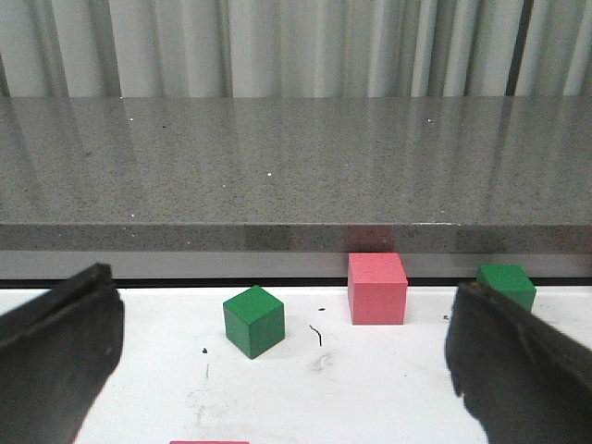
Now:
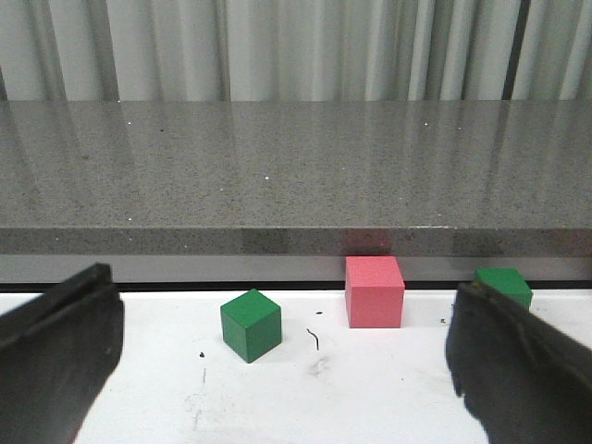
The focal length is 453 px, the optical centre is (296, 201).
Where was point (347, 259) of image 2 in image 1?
[350, 255]
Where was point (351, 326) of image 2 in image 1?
[353, 322]
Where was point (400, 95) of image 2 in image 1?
[403, 92]
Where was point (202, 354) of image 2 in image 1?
[204, 350]
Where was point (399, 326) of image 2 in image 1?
[401, 322]
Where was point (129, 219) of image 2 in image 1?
[131, 216]
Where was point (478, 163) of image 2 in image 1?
[481, 159]
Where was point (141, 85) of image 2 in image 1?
[144, 82]
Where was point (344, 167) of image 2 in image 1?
[347, 164]
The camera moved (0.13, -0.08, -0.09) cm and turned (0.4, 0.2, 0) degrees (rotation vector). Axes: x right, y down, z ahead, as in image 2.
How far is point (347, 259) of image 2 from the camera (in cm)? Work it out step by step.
Same point in image 1: (350, 255)
Lens distortion: small
Corrected for the turn = (350, 255) rotated by (-0.4, -0.2, 0) degrees = (348, 258)
Parallax in x = 348 − 347 = 1 px, too small to triangulate
Depth ≈ 54.7 cm
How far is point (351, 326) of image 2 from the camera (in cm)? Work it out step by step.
Same point in image 1: (353, 322)
Lens distortion: small
Corrected for the turn = (353, 322) rotated by (-0.4, -0.2, 0) degrees = (352, 325)
Parallax in x = 352 − 351 = 1 px, too small to triangulate
Depth ≈ 52.6 cm
